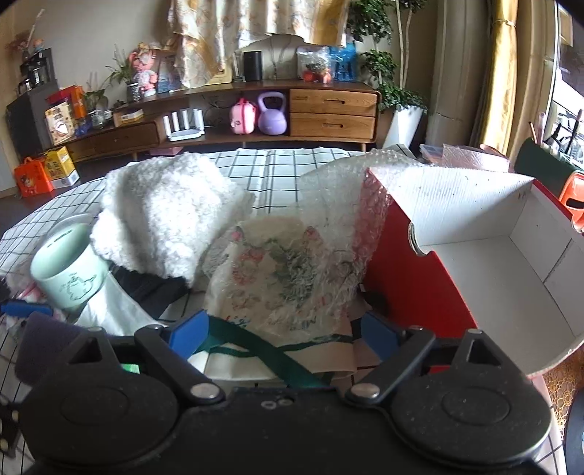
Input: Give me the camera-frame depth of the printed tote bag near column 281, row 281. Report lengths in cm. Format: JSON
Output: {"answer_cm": 25.4}
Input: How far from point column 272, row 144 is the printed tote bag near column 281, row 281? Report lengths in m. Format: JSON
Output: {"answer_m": 1.568}
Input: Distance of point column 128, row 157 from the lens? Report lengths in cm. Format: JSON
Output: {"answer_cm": 165.6}
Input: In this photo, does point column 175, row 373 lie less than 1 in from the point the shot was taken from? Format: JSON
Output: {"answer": false}
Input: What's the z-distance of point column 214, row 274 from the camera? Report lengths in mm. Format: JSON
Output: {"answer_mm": 238}
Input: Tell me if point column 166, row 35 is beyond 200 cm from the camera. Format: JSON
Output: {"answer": false}
